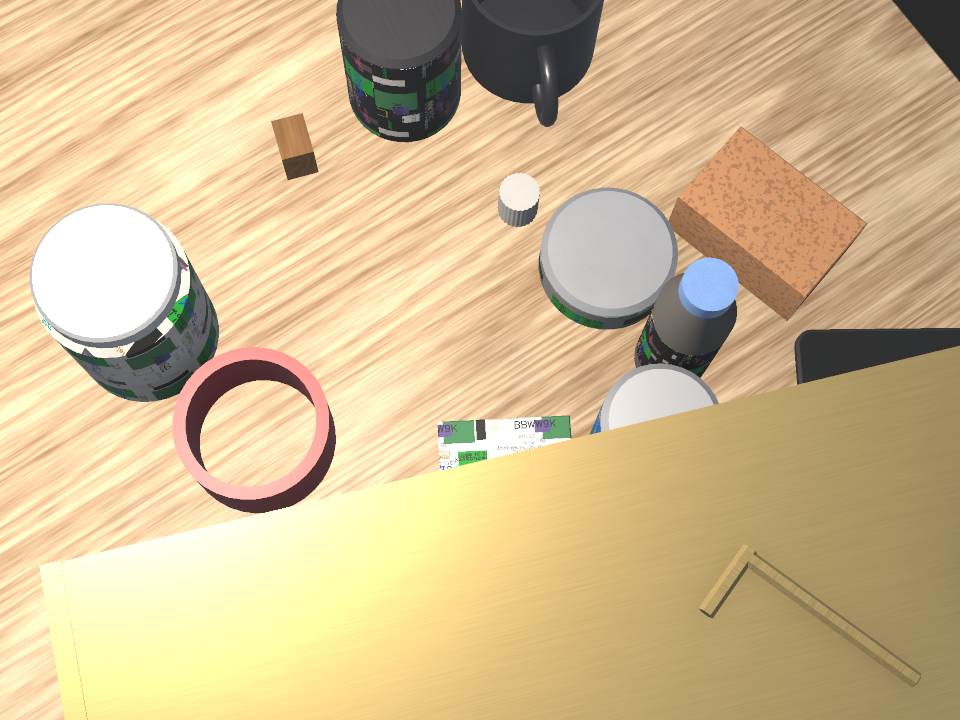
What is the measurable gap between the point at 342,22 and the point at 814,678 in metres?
0.48

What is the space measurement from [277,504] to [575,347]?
0.21 meters

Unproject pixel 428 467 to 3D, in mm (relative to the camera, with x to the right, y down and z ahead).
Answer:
(-32, 66, 860)

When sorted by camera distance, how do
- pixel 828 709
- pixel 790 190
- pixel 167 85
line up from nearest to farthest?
pixel 828 709 → pixel 790 190 → pixel 167 85

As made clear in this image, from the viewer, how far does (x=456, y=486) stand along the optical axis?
20.70 inches

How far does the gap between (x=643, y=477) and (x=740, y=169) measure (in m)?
0.38

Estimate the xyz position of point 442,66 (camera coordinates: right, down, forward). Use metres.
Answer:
(-0.022, -0.175, 0.834)

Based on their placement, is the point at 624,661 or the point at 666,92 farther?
the point at 666,92

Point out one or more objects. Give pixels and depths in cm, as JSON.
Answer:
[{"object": "hex key", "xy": [809, 605], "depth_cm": 51.1}]

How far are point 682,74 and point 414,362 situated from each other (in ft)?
0.88

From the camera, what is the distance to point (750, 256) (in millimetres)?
852

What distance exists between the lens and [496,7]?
941 mm

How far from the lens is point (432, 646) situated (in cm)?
51.0

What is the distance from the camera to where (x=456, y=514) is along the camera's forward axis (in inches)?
20.59

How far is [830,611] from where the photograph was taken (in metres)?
0.51

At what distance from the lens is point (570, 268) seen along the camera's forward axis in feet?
2.82

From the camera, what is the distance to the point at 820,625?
514 mm

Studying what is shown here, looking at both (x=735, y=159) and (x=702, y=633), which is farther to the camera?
(x=735, y=159)
